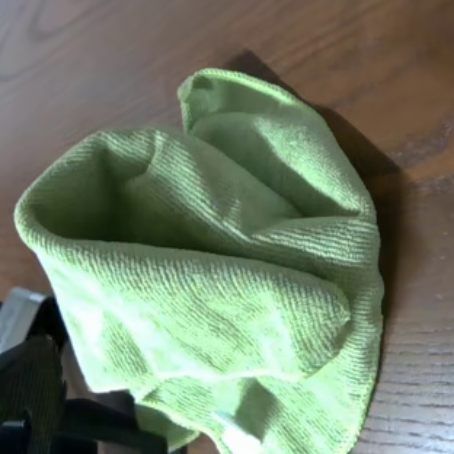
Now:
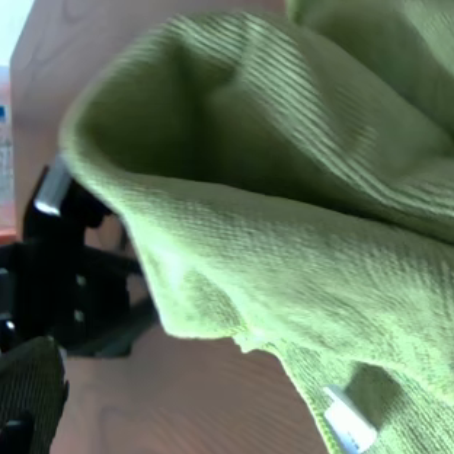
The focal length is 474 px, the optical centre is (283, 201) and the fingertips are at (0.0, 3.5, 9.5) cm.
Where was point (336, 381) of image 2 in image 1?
[227, 409]
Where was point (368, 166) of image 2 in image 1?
[236, 225]
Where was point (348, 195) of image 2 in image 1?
[222, 244]
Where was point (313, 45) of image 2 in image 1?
[200, 149]
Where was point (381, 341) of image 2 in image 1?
[251, 351]
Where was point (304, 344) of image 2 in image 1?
[198, 370]
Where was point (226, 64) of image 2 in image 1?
[139, 162]
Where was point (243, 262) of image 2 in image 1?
[151, 290]
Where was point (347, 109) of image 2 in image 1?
[222, 190]
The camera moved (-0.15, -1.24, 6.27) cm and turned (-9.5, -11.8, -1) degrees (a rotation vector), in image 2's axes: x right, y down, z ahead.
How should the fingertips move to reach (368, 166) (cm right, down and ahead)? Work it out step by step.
Match in image 1: (236, 225)
Lens distortion: small
Without the rotation = (236, 225) rotated by (9.5, 11.8, 1) degrees = (334, 146)
Shift in x = 334 - 368 = -34 px
Pixels from centre = 334 - 283 = 51 px
Depth = (focal length · move right - pixels from centre · move ahead) / shift = (474 · (-0.15) - 51 · 6.27) / (-34) = (-71.1 - 319.77) / (-34) = -390.87 / (-34) = 11.5 cm
Right of the camera = (x - centre x) · depth / focal length = (368 - 283) · 11.5 / 474 = 2.1 cm
Down from the camera = (y - centre y) · depth / focal length = (166 - 201) · 11.5 / 474 = -0.8 cm
From the fingertips = (right, down, depth) - fingertips = (2.1, -0.8, 11.5) - (0.0, 3.5, 9.5) = (2.1, -4.3, 2.0) cm
Between the fingers? no
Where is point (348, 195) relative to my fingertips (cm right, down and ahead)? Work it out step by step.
Match in image 1: (222, 244)
Lens distortion: small
Without the rotation = (222, 244) rotated by (9.5, 11.8, 1) degrees = (320, 165)
Shift in y = 165 - 195 = -30 px
Pixels from centre = 165 - 201 = -36 px
Depth = (focal length · move down - pixels from centre · move ahead) / shift = (474 · (-1.24) - (-36) · 6.27) / (-30) = (-587.76 - (-225.72)) / (-30) = -362.04 / (-30) = 12.1 cm
Right of the camera = (x - centre x) · depth / focal length = (348 - 283) · 12.1 / 474 = 1.7 cm
Down from the camera = (y - centre y) · depth / focal length = (195 - 201) · 12.1 / 474 = -0.2 cm
From the fingertips = (right, down, depth) - fingertips = (1.7, -0.2, 12.1) - (0.0, 3.5, 9.5) = (1.7, -3.7, 2.6) cm
Between the fingers? no
